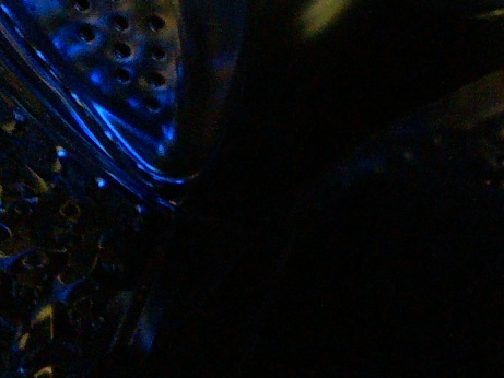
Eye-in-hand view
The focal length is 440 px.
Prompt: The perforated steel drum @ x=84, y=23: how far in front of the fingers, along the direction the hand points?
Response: 0.148 m

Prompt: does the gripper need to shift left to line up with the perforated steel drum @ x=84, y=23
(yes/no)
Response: yes

